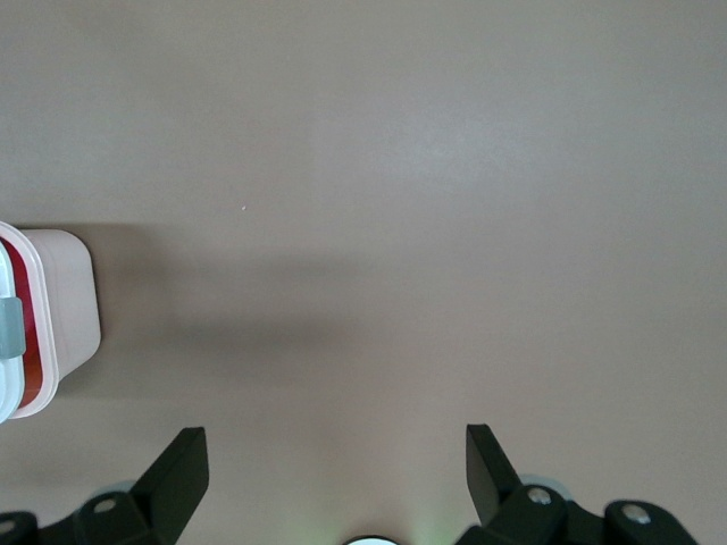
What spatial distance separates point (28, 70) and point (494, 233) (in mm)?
671

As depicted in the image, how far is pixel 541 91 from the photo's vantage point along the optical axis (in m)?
0.58

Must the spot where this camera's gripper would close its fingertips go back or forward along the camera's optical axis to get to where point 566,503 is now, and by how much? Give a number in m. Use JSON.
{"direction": "back", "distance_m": 0.061}

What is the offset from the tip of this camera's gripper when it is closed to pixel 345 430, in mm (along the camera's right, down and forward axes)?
(-20, 181, 510)

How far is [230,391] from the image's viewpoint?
666 millimetres

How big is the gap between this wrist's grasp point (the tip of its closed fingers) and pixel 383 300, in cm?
47.4

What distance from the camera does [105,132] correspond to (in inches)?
23.66

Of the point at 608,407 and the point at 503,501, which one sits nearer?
the point at 503,501

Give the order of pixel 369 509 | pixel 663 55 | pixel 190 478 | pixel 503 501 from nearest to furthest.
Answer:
pixel 503 501 < pixel 190 478 < pixel 663 55 < pixel 369 509

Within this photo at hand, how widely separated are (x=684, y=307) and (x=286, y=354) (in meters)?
0.58

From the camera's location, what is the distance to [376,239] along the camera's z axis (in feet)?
2.03

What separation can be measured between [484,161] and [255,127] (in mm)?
316

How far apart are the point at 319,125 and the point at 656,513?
574 mm

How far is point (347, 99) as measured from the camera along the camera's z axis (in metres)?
0.59

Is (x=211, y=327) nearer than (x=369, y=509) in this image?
Yes

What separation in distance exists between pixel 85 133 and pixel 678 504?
104.2cm

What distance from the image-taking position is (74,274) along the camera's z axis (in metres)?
0.57

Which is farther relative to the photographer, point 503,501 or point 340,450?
point 340,450

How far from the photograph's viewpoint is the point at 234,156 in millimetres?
604

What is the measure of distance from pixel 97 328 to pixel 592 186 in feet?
2.39

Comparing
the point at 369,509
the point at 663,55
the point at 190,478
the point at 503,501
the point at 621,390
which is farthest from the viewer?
the point at 369,509

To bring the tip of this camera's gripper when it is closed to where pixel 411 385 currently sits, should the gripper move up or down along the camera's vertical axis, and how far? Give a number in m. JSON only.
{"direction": "down", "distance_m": 0.107}

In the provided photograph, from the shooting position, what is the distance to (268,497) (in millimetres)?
698

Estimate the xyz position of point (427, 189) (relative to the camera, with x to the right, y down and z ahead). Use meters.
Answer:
(0.085, -0.117, 0.606)

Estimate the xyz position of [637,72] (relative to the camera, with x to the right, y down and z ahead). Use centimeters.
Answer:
(35.7, -26.6, 57.2)

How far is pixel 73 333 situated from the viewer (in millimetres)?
564

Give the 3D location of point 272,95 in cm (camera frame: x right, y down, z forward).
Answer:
(-12.6, -24.0, 58.8)
